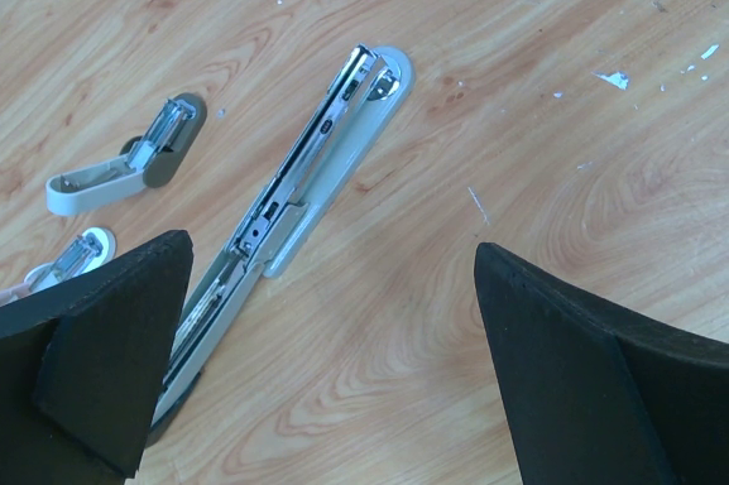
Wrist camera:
**Question:** You're trying to reach the long silvery stapler at (373, 83). Move left or right?
**Answer:** Right, that's it.

**Question:** Moving forward 0.061 metres along where it's aimed, does the hand stay short of the long silvery stapler at (373, 83)? True or false?
**Answer:** True

